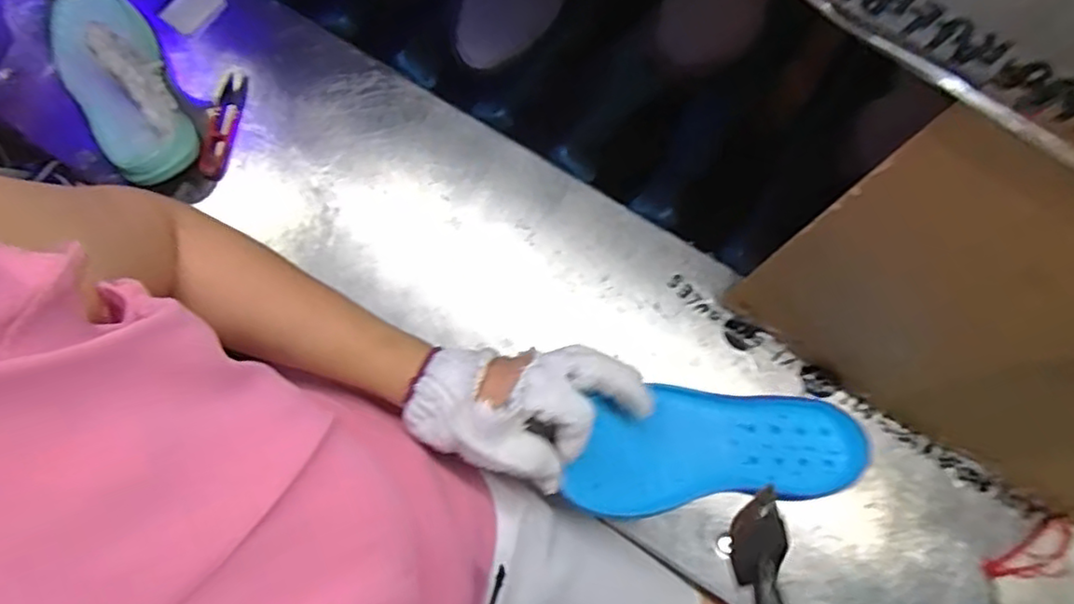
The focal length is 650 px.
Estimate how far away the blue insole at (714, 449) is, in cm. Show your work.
Edges: (563, 470), (867, 437)
Actual span ~ 22.9 cm
Span in the image = sqrt((867 - 563)**2 + (470 - 437)**2) = 306 px
Distance from the camera = focal length * actual span / span in the image = 650 * 22.9 / 306 = 48.6 cm
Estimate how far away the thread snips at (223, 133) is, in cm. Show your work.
Edges: (237, 70), (206, 179)
Actual span ~ 10.3 cm
Span in the image = sqrt((237 - 206)**2 + (179 - 70)**2) = 113 px
Distance from the camera = focal length * actual span / span in the image = 650 * 10.3 / 113 = 59.2 cm
